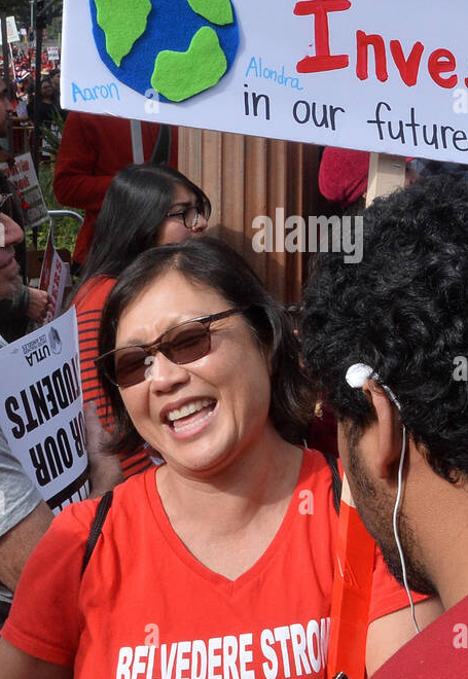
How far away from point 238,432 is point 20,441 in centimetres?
55

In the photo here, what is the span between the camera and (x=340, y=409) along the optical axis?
1.33 m

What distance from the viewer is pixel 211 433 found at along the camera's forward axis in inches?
75.8

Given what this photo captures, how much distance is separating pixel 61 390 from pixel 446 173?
1.22 metres

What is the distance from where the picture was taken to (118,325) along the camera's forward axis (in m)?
2.06

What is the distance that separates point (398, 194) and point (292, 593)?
0.73 meters

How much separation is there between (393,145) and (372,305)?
0.68 meters

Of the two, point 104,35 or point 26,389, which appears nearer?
point 104,35

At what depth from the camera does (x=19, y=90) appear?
23.3 meters

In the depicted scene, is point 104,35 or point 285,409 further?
point 285,409

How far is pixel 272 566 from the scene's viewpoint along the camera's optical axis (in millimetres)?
1878

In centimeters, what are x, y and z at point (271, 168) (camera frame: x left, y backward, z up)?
(-8, -267, 38)

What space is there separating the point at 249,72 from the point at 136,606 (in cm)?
82

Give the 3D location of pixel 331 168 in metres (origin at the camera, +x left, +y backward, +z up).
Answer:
(-0.38, -4.65, 0.66)

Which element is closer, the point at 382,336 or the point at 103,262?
the point at 382,336

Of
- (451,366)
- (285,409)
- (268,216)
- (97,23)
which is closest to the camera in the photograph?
(451,366)

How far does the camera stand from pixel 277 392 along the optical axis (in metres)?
2.07

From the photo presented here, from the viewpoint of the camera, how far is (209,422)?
1936mm

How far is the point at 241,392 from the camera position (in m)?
1.97

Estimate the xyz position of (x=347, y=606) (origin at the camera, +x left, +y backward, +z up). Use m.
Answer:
(-0.16, -1.73, -0.38)

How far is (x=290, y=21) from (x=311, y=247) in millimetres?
916

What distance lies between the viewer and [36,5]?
11.1 meters

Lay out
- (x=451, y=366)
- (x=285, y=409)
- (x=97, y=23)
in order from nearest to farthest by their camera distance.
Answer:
(x=451, y=366)
(x=97, y=23)
(x=285, y=409)
